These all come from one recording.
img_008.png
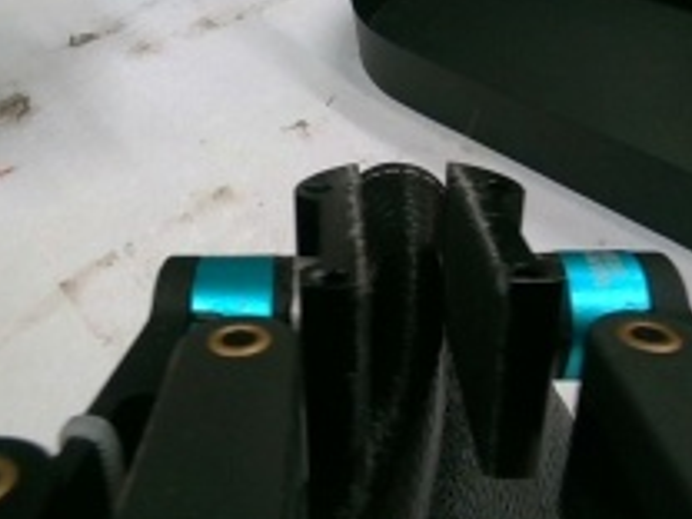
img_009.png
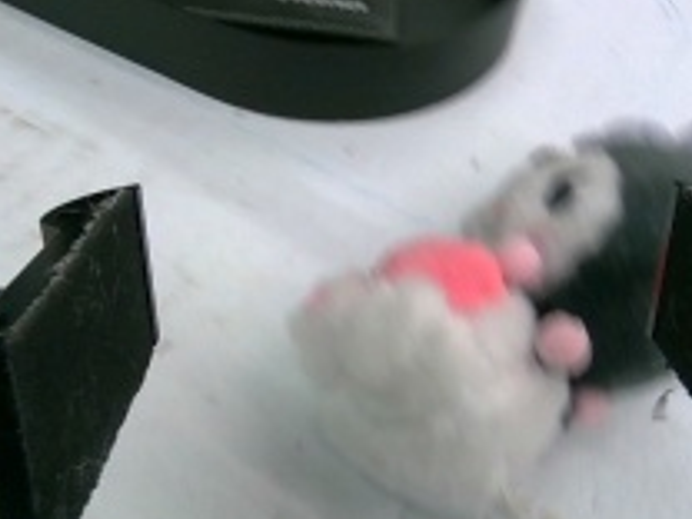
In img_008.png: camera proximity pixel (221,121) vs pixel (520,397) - Pixel (520,397).
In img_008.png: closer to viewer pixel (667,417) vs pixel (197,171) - Pixel (667,417).
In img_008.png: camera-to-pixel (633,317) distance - 8.1 cm.
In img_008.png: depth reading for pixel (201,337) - 7.8 cm.
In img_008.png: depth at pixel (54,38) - 41.3 cm.
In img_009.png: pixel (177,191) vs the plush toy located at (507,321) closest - The plush toy located at (507,321).
